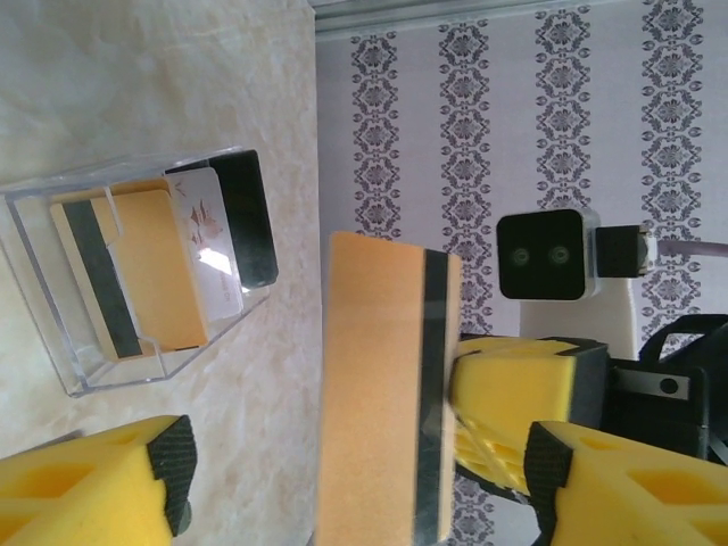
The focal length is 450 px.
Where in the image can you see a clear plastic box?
(68,353)

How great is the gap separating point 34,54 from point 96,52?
0.133 feet

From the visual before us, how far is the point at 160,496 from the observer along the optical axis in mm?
80

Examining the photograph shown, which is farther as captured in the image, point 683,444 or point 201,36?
point 201,36

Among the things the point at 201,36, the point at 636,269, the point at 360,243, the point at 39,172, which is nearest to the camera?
the point at 360,243

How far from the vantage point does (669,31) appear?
58.1cm

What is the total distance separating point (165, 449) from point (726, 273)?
721mm

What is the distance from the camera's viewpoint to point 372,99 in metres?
0.679

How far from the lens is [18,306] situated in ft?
0.650

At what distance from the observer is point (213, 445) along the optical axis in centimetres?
35.4

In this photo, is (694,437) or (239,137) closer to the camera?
(694,437)

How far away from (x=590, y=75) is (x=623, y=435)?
59.6cm

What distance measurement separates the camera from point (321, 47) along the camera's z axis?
27.15 inches

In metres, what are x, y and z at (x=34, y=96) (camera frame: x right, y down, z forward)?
(-0.151, -0.085, 0.207)

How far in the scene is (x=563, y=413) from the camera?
0.132 m

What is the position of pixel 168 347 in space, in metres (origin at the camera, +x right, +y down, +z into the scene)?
(-0.102, 0.038, 0.242)

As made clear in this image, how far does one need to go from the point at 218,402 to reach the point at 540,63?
0.605m

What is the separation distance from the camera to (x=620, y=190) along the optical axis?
60.7cm
